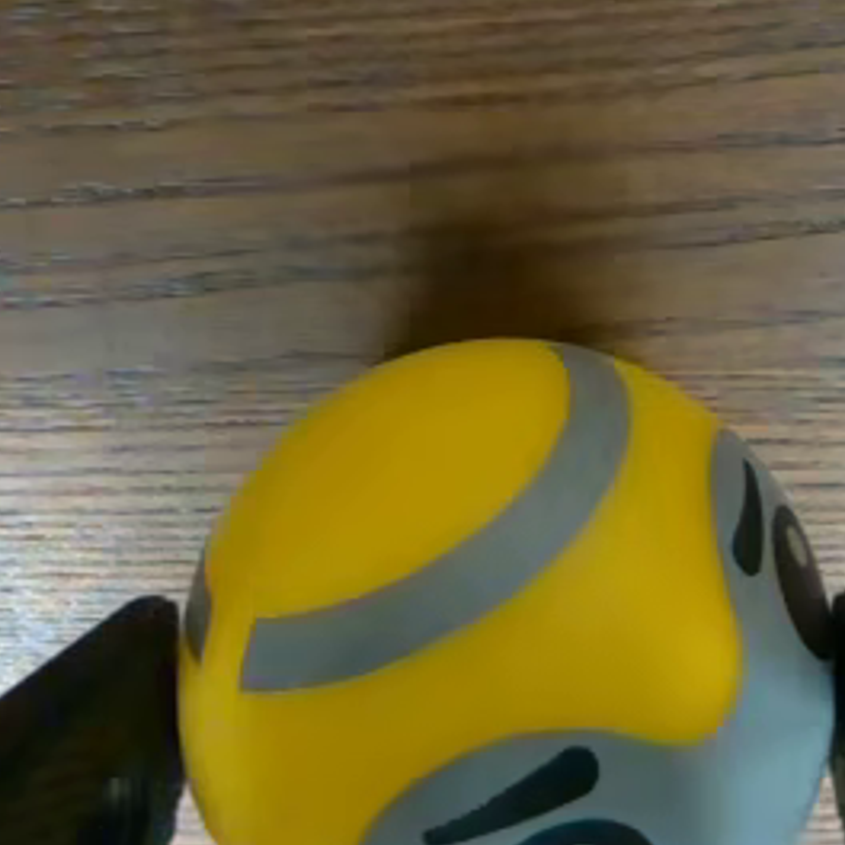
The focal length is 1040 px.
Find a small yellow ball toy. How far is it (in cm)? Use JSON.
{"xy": [500, 657], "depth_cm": 7.8}
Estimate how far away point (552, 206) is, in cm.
11.6
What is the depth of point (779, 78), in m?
0.111
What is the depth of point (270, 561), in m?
0.084
